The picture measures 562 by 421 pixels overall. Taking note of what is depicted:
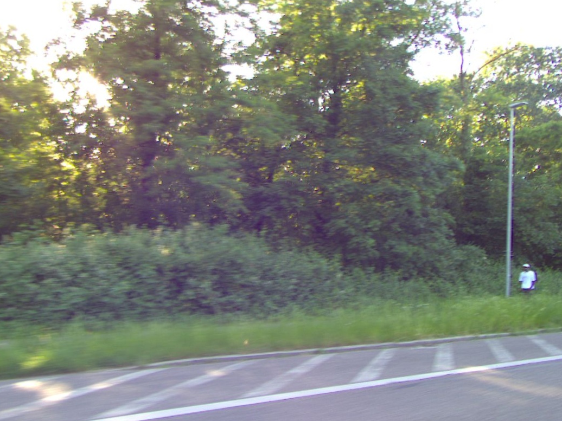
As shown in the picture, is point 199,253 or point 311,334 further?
point 199,253

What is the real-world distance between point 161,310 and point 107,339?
4.53m

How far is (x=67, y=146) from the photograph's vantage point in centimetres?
2148

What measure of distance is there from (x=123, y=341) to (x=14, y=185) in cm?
1039

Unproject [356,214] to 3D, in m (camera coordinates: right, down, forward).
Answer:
(3.02, 0.18, 22.71)

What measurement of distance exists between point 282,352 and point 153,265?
569 centimetres

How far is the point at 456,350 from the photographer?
10.9m

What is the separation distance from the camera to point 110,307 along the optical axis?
1263 cm

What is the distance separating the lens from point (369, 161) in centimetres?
2287

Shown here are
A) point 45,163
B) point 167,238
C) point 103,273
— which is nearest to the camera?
point 103,273

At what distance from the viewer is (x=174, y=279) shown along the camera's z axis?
14473mm

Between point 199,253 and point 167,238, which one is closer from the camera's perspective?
point 199,253

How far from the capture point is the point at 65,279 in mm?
12391

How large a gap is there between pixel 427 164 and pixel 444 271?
4.57 m

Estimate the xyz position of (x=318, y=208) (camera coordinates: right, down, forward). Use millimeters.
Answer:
(1540, -54, 24009)

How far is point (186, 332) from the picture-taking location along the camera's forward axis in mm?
9549

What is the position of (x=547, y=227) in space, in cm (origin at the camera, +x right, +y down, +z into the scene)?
(1535, 108, 3388)

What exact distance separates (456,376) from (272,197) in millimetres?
16424

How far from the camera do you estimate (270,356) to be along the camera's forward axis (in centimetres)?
958

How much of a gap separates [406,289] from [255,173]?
453 inches

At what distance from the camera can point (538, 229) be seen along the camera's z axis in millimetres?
31080

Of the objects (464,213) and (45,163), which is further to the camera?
(464,213)

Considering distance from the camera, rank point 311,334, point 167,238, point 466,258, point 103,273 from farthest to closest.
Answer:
point 466,258
point 167,238
point 103,273
point 311,334
